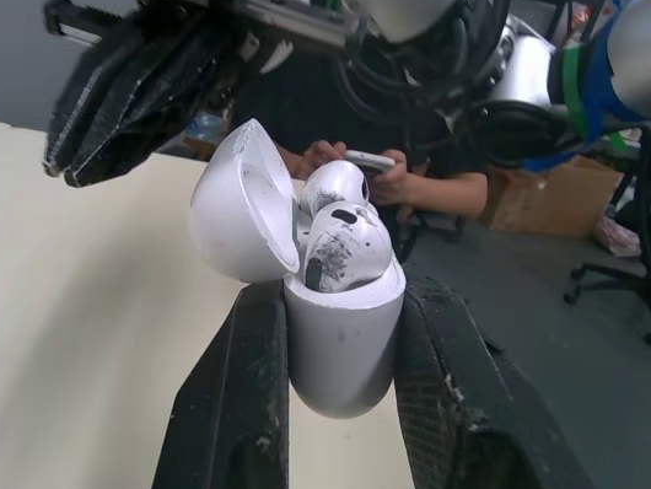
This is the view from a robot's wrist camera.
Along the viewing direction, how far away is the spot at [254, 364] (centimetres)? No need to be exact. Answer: 6 cm
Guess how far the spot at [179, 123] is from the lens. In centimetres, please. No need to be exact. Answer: 13 cm
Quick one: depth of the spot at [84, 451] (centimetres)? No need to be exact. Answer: 20 cm
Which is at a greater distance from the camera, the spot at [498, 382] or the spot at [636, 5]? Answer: The spot at [636, 5]
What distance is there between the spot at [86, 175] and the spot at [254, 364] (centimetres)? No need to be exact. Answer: 7 cm
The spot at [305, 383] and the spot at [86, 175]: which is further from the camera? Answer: The spot at [86, 175]
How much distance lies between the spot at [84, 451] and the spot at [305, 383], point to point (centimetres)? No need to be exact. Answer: 17 cm
